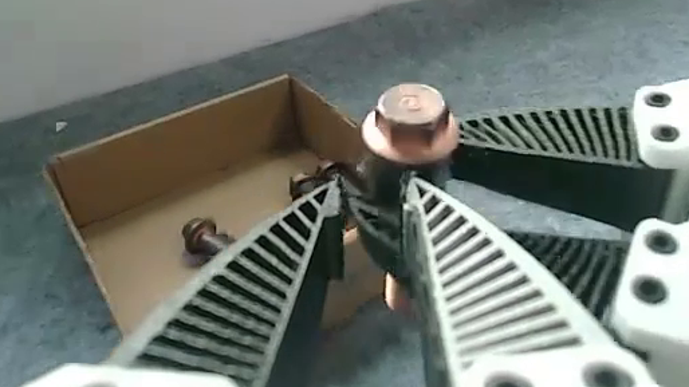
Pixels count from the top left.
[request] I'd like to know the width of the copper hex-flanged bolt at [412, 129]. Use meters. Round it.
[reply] Approx. 0.02 m.
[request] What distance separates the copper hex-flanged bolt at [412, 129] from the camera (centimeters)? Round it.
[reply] Approx. 12 cm.
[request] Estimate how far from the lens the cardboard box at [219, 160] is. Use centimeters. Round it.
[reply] Approx. 39 cm.
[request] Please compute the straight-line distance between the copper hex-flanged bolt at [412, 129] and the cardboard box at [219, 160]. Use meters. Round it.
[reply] Approx. 0.28 m.
